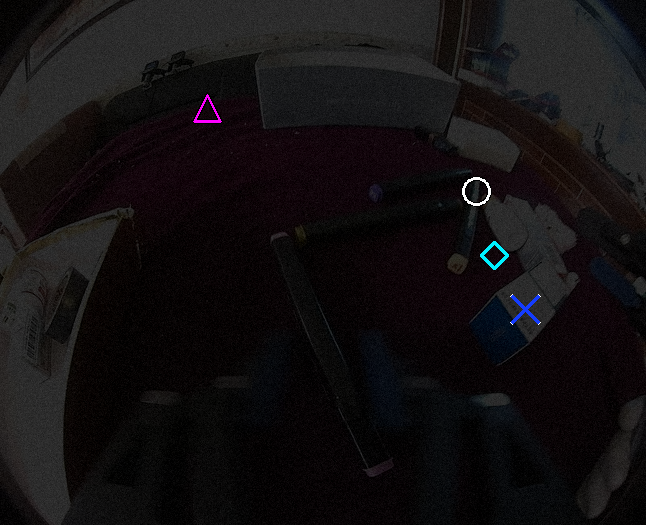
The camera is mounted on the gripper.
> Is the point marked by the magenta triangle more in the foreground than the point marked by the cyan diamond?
no
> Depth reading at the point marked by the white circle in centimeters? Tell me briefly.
Estimated at 20.3 cm.
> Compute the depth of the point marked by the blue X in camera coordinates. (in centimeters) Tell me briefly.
10.0 cm or so.
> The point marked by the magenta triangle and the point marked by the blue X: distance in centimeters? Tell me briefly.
approx 59.7 cm
